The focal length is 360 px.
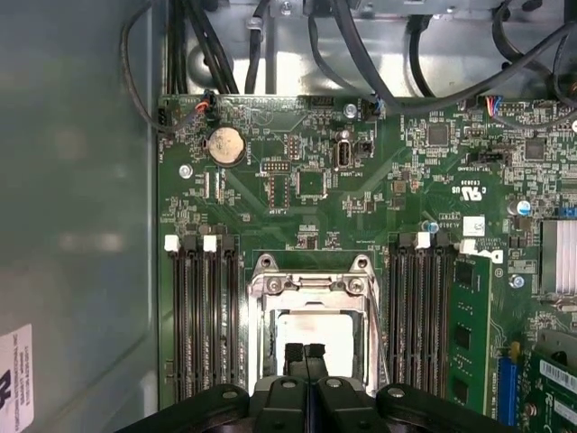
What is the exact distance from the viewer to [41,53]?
0.351ft

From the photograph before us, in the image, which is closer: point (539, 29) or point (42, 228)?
point (42, 228)

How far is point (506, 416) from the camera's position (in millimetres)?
206

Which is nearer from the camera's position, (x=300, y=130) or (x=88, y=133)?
(x=88, y=133)

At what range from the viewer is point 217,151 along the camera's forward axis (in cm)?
19.9

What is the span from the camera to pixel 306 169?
20.7cm

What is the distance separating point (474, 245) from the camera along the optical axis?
18.9 cm

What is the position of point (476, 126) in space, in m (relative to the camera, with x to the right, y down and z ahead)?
(0.111, -0.055, 0.208)

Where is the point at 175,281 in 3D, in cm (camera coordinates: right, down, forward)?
(-6.3, 3.5, 20.3)

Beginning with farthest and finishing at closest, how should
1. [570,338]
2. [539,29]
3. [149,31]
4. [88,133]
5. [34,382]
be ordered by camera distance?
[539,29], [149,31], [570,338], [88,133], [34,382]

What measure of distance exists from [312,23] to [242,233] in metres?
0.135

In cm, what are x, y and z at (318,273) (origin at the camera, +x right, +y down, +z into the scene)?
(1.8, 3.0, 20.4)

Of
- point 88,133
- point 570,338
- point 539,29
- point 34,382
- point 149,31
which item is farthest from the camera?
point 539,29

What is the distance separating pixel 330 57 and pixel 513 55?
0.101m

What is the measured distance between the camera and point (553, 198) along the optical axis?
0.209m

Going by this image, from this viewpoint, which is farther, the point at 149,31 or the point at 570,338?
the point at 149,31

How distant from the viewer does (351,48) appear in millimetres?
149

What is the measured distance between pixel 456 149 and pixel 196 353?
0.192m

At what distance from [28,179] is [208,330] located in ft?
0.432

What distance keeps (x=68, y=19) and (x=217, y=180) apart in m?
0.103

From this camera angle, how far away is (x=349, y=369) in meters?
0.201

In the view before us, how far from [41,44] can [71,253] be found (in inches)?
2.65

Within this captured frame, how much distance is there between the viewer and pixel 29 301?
0.104 metres
